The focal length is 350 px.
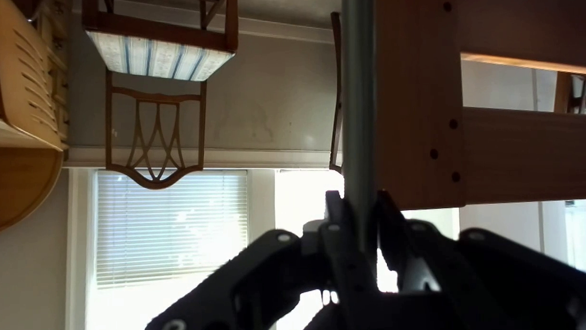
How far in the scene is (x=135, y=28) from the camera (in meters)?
1.105

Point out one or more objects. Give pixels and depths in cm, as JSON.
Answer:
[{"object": "pole", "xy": [359, 98], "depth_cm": 14.6}]

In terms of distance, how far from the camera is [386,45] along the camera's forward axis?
390 mm

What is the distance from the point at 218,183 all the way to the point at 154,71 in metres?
0.593

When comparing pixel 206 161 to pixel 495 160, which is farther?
pixel 206 161

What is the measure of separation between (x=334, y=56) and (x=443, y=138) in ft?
5.165

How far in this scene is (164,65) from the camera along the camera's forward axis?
4.333 feet

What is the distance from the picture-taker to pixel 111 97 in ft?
4.801

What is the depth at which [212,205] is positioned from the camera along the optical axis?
67.33 inches

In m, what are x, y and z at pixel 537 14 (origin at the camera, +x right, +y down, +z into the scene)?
(0.368, -0.227, 0.528)

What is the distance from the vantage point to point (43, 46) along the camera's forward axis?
1.122 meters

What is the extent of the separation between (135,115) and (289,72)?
76.3cm

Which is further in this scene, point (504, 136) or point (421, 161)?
point (504, 136)

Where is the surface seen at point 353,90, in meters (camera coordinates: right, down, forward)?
(0.025, -0.031, 0.146)

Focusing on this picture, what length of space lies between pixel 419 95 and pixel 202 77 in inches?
47.71

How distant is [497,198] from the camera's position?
453mm

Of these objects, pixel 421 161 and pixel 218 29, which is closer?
pixel 421 161

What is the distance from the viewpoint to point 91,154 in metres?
1.517
